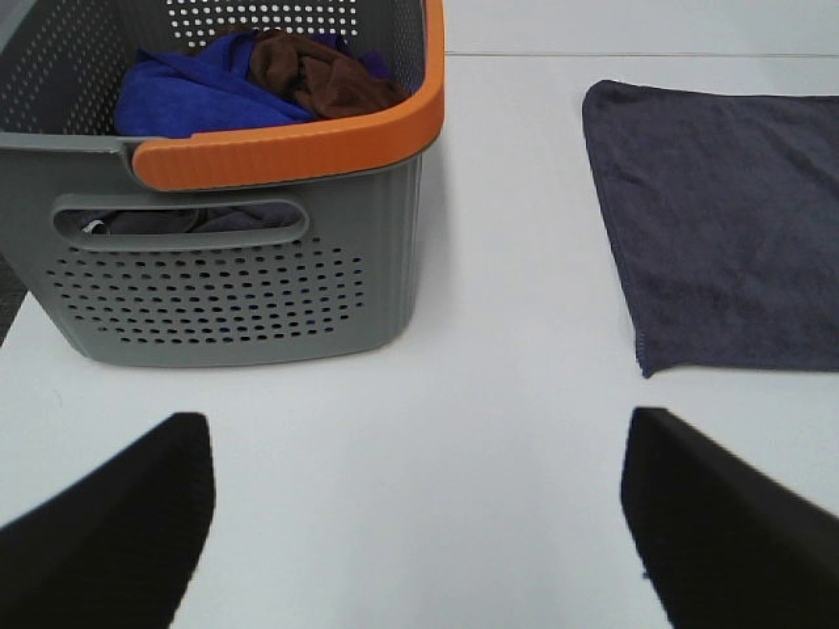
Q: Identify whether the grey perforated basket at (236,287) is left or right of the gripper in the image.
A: Left
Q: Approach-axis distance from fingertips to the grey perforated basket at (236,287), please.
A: 0.238 meters
